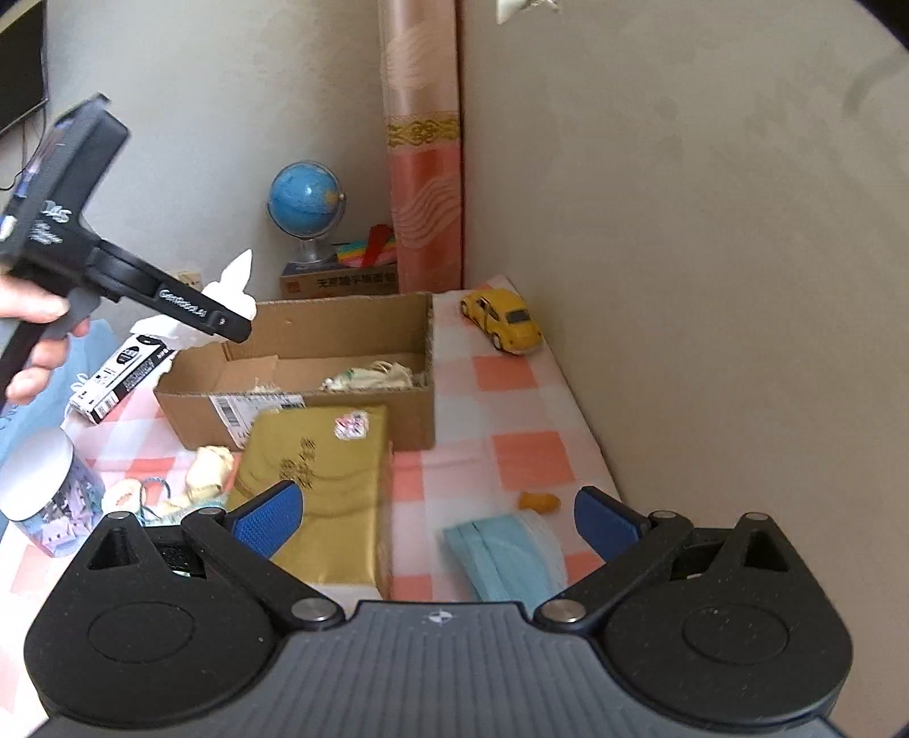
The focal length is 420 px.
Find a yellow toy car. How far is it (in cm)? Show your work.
Location: (503, 316)
Edge pixels: (487, 334), (523, 300)
Apparent size = sqrt((523 - 487)**2 + (334 - 300)**2) = 50 px
Actual size ~ 5.2 cm
Distance = focal length * actual size / apparent size = 420 * 5.2 / 50 = 43.7 cm
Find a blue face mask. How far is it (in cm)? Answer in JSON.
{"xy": [512, 560], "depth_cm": 21.4}
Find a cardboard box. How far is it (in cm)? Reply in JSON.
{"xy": [336, 280], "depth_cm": 107.5}
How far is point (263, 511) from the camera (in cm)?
10.4
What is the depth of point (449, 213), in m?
0.85
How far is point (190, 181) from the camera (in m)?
1.03
